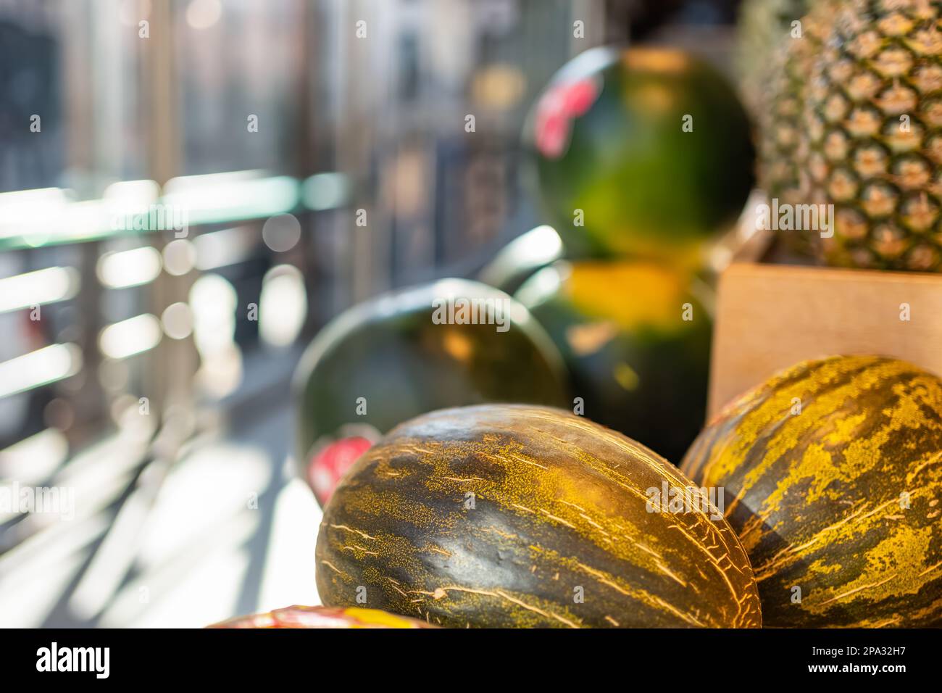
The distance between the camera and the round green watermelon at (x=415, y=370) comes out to forty-eight inches.
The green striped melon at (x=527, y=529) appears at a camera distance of thirty inches.
